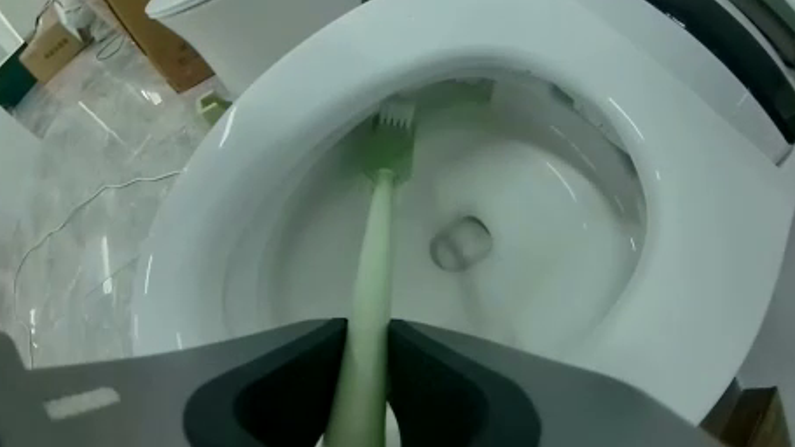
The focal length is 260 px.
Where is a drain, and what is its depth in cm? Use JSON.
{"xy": [460, 245], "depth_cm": 37.7}
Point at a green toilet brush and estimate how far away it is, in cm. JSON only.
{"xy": [371, 271], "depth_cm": 12.4}
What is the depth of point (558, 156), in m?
0.284
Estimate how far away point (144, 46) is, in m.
0.668
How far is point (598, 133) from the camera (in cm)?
21.7
